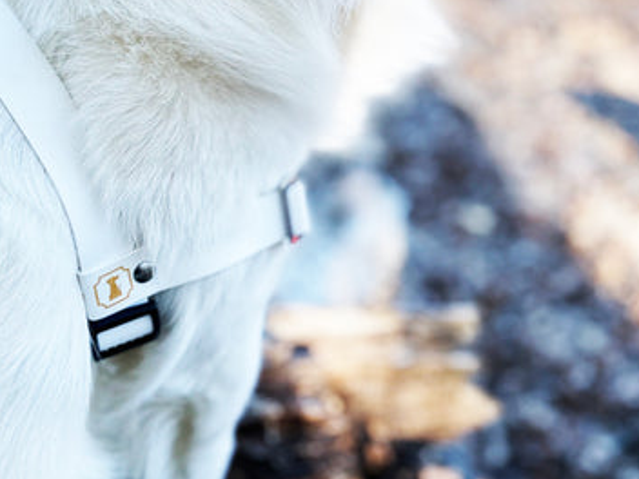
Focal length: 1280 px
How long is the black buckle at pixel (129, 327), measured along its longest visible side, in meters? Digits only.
0.043
